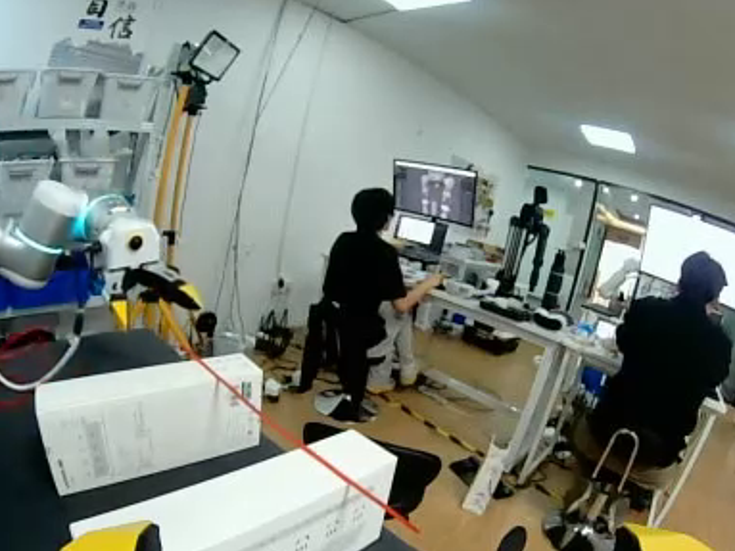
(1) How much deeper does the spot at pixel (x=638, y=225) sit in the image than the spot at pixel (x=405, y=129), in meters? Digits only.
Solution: 1.13
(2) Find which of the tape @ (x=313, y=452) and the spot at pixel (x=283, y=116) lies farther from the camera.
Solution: spot at pixel (x=283, y=116)
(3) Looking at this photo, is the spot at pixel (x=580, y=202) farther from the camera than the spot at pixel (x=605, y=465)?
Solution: Yes
